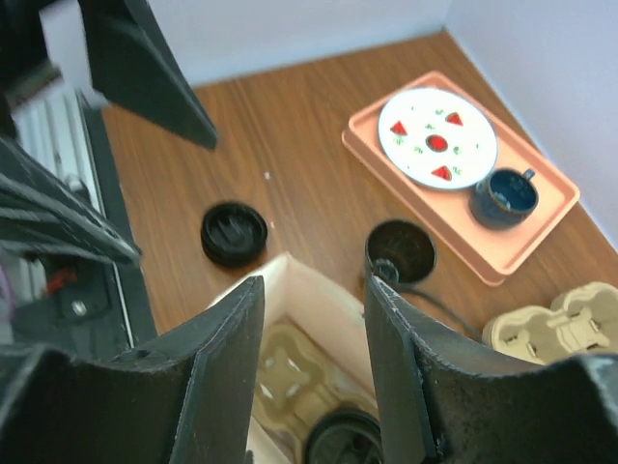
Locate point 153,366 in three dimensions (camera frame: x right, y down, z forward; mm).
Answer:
(-27, 21, 61)

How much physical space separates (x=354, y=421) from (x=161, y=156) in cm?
48.5

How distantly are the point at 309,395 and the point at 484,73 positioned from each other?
0.692 metres

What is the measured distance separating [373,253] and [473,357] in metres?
0.443

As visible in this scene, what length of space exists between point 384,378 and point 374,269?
0.359 m

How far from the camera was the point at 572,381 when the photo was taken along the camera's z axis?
3.4 cm

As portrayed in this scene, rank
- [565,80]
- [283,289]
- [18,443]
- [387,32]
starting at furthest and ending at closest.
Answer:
[387,32]
[565,80]
[283,289]
[18,443]

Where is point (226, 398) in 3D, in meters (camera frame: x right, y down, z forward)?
(-0.021, 0.038, 0.089)

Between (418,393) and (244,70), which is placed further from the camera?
(244,70)

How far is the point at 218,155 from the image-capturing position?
2.020 ft

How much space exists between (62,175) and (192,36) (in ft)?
0.996

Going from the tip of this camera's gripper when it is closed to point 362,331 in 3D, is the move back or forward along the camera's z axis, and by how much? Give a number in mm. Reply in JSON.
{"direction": "forward", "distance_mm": 132}

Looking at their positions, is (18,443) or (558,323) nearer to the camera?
(18,443)

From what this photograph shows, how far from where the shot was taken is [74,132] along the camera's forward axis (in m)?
0.603

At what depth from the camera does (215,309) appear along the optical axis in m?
0.106

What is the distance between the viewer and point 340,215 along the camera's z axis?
0.590 meters

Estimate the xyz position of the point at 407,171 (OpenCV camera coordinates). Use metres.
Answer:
(0.142, -0.105, 0.599)

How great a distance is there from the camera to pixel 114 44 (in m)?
0.185

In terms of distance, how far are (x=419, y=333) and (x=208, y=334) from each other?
0.049m

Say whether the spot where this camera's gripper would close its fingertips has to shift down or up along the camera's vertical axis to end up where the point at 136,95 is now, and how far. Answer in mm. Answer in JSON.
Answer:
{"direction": "up", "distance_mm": 96}

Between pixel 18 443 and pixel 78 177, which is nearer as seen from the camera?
pixel 18 443

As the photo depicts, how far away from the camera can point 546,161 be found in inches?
24.77

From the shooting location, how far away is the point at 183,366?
6.4cm

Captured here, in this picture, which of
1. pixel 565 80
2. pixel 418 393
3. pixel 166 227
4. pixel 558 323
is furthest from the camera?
pixel 565 80

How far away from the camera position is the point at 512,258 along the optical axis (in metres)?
0.567

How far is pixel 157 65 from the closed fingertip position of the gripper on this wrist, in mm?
136

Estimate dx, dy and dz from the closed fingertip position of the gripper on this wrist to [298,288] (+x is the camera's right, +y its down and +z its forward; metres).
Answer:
(-0.013, 0.024, 0.167)
